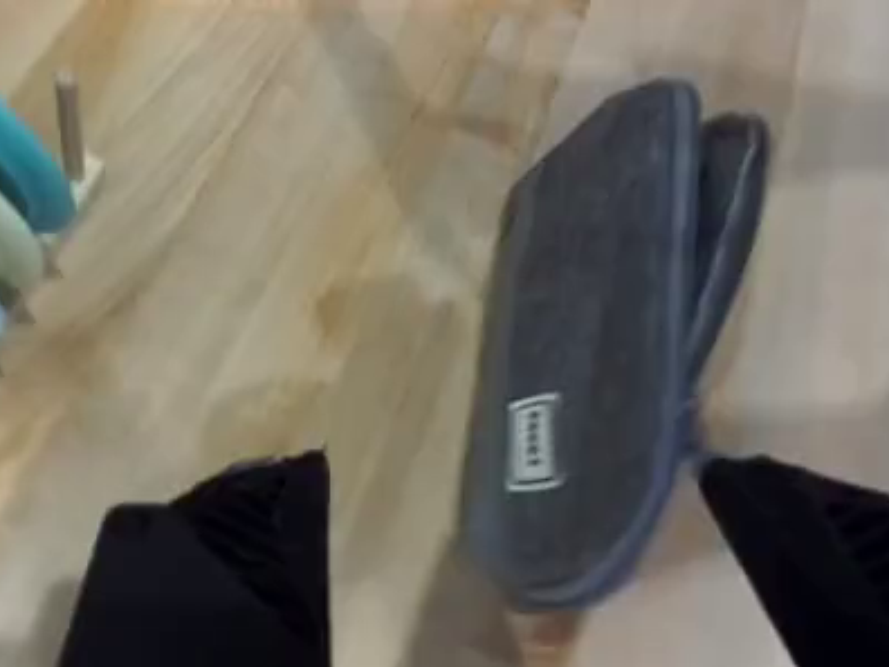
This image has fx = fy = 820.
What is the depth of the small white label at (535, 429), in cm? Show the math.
Actual span ≈ 3.6 cm
Edge pixels: (535, 396), (535, 490)
Apparent span = 490 - 396 = 94 px
Distance = focal length × actual span / apparent span = 820 × 3.6 / 94 = 31.4 cm
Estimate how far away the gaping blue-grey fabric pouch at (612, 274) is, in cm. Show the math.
Actual span ≈ 23.2 cm
Edge pixels: (510, 598), (674, 81)
Apparent span = √((674 - 510)² + (598 - 81)²) = 542 px
Distance = focal length × actual span / apparent span = 820 × 23.2 / 542 = 35.1 cm
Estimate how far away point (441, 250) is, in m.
0.388
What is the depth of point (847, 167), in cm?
48.9
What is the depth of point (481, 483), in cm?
32.9
